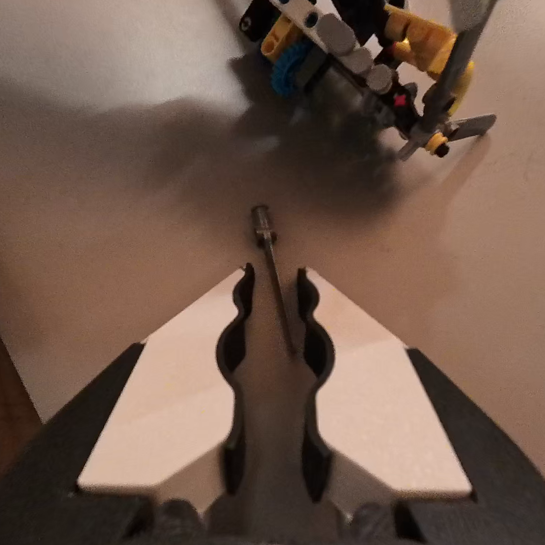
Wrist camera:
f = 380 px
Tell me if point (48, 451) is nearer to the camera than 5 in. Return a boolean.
True
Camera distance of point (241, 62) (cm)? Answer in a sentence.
The camera sees point (241, 62) at a depth of 19.4 cm.
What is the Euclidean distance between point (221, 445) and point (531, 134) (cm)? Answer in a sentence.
The distance from point (221, 445) to point (531, 134) is 21.2 cm.
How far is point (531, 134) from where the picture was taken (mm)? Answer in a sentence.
Looking through the camera, point (531, 134) is about 195 mm away.
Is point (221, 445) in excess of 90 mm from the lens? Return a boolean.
False
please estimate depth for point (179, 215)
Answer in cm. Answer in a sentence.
Along the camera's viewing axis, point (179, 215) is 16.4 cm out.
